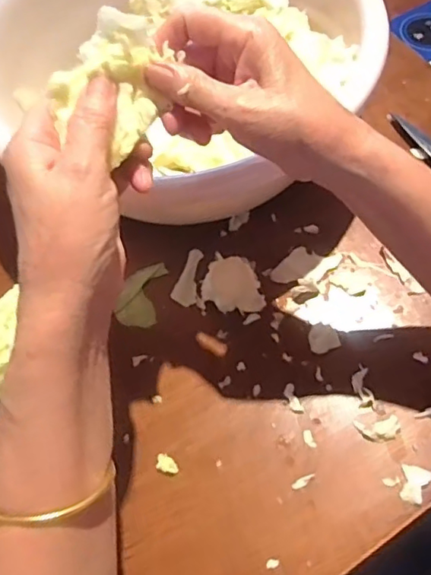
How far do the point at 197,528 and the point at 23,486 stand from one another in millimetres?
155

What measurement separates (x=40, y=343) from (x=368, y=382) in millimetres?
246

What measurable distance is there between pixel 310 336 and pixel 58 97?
25.4 cm

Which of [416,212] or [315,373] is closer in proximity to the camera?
[416,212]

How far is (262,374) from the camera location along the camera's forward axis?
42.0 centimetres

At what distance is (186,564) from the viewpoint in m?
0.380

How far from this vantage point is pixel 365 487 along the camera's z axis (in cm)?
38.2

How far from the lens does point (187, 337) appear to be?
0.443 meters

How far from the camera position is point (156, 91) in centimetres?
27.8

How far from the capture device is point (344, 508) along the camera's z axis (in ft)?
1.247

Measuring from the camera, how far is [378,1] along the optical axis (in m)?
0.406

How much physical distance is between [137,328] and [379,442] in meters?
0.198

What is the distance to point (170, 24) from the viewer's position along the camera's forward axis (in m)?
0.271

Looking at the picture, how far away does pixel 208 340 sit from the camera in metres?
0.437

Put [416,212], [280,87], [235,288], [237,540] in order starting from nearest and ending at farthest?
[280,87] < [416,212] < [237,540] < [235,288]

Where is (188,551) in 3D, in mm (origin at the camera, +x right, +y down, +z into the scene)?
(-15, 161, 383)

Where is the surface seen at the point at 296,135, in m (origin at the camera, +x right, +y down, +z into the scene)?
(0.040, -0.076, 0.261)

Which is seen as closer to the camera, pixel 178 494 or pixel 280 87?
pixel 280 87

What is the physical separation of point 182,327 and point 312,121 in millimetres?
229

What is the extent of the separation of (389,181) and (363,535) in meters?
0.229

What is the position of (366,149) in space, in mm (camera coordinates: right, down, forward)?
(79, -72, 272)

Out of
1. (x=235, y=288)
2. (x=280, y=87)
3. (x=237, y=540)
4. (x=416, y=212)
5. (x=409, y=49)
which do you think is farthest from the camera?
(x=409, y=49)

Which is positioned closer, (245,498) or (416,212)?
(416,212)
